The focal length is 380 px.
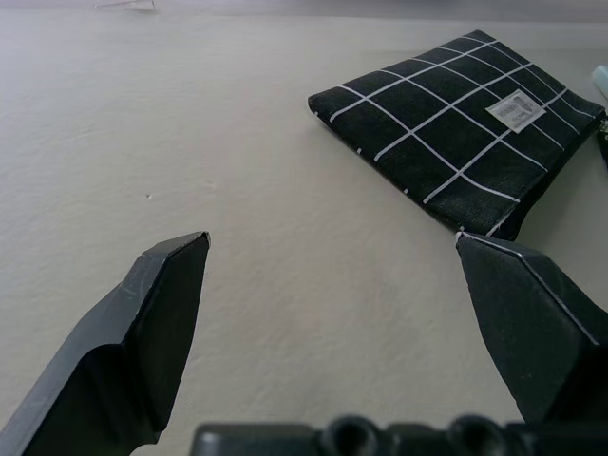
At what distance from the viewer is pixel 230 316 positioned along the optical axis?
0.14m

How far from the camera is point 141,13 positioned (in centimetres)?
25.4

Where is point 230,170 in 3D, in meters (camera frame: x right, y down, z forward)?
(-0.036, -0.029, 0.186)

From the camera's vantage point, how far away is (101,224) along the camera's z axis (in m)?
0.15

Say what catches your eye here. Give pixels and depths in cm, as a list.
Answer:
- pouch [456,133]: 21.8 cm

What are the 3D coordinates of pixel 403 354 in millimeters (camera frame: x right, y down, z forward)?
(39, 50, 148)

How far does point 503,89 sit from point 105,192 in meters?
0.26

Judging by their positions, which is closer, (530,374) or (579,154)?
(530,374)

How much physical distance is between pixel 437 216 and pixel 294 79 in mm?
127

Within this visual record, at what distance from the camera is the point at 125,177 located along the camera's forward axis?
0.553 feet

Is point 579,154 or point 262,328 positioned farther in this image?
point 579,154

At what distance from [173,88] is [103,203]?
0.09 m

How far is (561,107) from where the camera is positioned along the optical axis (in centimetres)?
27.0

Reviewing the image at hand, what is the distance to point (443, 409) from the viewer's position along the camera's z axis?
0.14 meters

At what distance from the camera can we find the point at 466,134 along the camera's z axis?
21.9 centimetres

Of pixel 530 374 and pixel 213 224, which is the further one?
pixel 213 224

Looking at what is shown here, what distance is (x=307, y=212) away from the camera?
18.1 cm

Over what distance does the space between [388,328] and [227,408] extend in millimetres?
70
